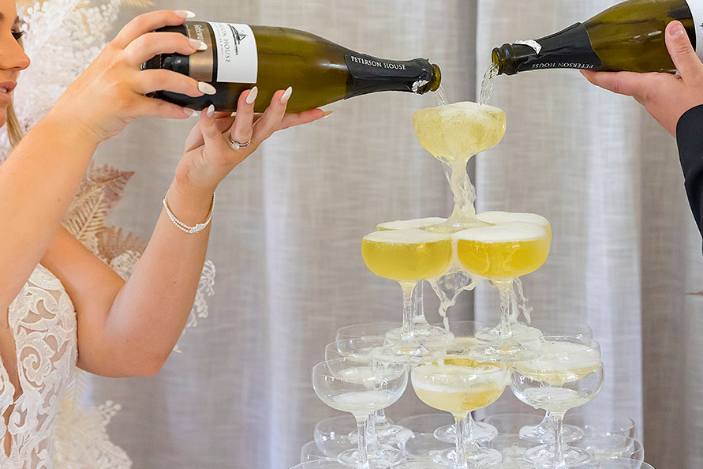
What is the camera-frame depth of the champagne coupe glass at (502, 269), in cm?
87.8
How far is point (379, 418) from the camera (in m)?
0.980
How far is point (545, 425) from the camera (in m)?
0.960
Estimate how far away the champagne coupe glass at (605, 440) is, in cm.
98.7
